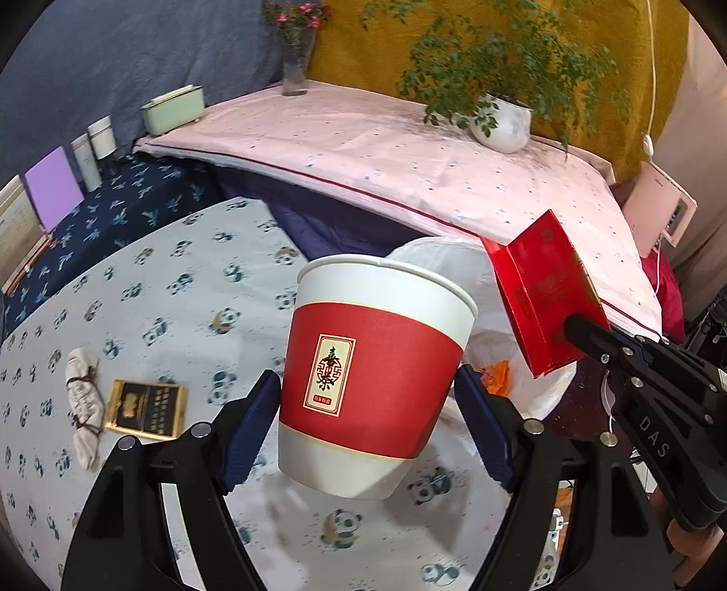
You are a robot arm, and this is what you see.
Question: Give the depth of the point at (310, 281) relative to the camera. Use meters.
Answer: roughly 0.112 m

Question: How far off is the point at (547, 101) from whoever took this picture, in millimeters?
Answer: roughly 384 mm

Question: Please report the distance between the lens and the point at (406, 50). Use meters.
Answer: roughly 0.697 m

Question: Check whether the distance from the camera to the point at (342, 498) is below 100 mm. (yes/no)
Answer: no

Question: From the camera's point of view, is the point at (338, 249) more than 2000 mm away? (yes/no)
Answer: no

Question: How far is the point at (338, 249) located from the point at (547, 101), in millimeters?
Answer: roughly 623 mm

